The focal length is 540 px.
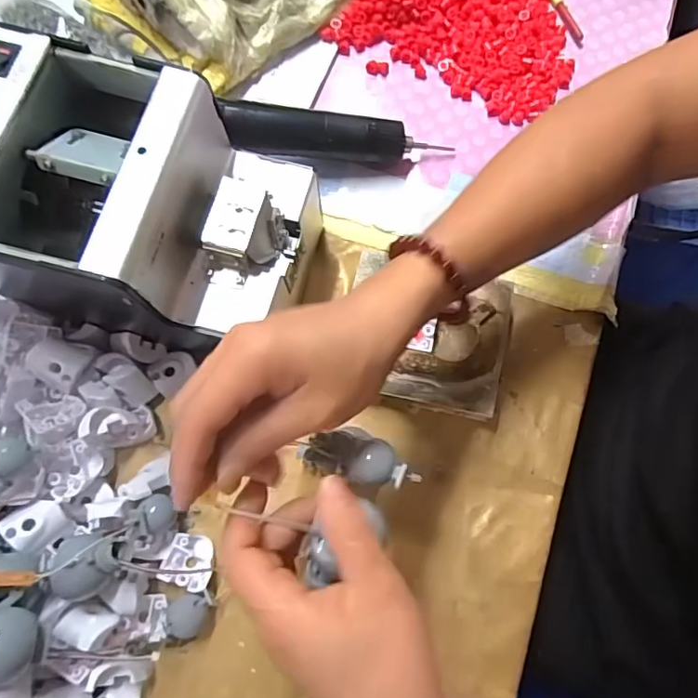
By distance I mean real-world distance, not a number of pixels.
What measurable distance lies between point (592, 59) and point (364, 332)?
0.40 m

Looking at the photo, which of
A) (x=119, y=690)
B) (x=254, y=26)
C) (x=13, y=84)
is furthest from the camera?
(x=254, y=26)

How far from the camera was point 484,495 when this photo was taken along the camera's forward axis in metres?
0.37

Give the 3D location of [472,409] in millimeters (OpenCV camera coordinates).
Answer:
(87, 42, 364)

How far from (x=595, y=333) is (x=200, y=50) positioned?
38.4 cm

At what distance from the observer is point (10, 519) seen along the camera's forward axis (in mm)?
358

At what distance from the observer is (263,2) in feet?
1.52

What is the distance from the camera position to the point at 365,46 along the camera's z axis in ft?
1.57

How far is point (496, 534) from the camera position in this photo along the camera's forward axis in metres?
0.36

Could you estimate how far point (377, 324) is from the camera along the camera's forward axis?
0.793 ft

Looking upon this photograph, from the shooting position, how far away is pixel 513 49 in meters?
0.46

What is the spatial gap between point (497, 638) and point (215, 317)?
0.912 ft

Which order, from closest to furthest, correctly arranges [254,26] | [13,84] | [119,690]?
[13,84], [119,690], [254,26]

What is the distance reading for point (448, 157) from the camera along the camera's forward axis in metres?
0.45

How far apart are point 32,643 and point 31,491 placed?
9.1 centimetres

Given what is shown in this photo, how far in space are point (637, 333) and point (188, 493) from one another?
0.38 metres

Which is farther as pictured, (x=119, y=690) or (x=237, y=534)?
(x=119, y=690)

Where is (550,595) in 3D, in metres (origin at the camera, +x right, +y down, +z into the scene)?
(0.159, 0.192, 0.404)

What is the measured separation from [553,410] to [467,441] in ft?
0.23

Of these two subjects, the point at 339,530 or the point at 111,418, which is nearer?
the point at 339,530

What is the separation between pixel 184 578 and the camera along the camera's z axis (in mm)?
363

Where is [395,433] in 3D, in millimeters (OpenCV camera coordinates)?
(36, 61, 386)
